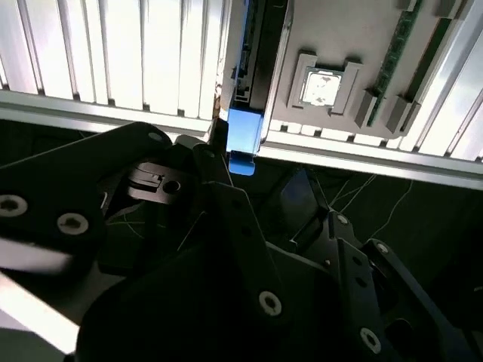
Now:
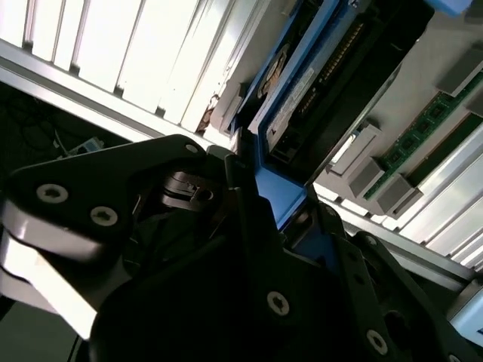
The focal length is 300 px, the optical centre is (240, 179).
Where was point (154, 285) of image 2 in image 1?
on the gripper
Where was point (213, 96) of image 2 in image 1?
[217, 86]
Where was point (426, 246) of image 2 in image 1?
[451, 157]
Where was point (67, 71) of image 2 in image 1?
[107, 104]
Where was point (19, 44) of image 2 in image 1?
[70, 97]
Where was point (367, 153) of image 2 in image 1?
[357, 87]
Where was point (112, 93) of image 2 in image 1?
[142, 110]
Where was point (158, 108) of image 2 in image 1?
[179, 110]
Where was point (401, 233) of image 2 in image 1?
[420, 151]
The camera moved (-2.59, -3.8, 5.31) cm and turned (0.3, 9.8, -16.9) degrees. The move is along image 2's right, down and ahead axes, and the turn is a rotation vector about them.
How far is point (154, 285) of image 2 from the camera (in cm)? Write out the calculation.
Same point in image 1: it moves with the camera, so can't triangulate
Depth by eye: about 6.5 cm
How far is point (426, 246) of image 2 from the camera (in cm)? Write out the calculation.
Same point in image 1: (451, 157)
Lens distortion: small
Without the rotation = (451, 157) rotated by (-0.3, -9.8, 16.9) degrees = (380, 210)
Disparity in x = 380 - 426 = -46 px
Pixels from centre = 380 - 240 = 140 px
Depth = (focal length * move right - pixels from centre * move ahead) / disparity = (300 * (-2.59) - 140 * 5.31) / (-46) = (-777 - 743.4) / (-46) = -1520.4 / (-46) = 33.1 cm
